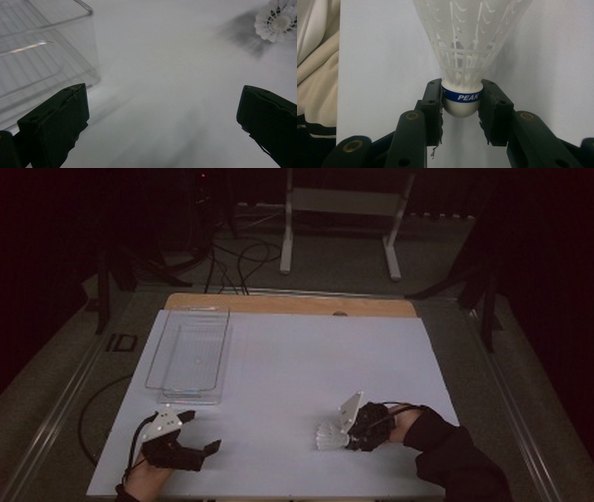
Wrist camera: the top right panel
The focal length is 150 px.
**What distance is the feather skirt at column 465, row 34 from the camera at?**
Looking through the camera, the feather skirt at column 465, row 34 is about 55 millimeters away.

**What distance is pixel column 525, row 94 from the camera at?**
Looking through the camera, pixel column 525, row 94 is about 134 millimeters away.

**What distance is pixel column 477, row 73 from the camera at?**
Looking through the camera, pixel column 477, row 73 is about 69 millimeters away.

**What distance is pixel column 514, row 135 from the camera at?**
Looking through the camera, pixel column 514, row 135 is about 67 millimeters away.

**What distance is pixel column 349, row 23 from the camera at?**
Looking through the camera, pixel column 349, row 23 is about 133 millimeters away.

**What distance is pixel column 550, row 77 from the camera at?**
Looking through the camera, pixel column 550, row 77 is about 134 millimeters away.

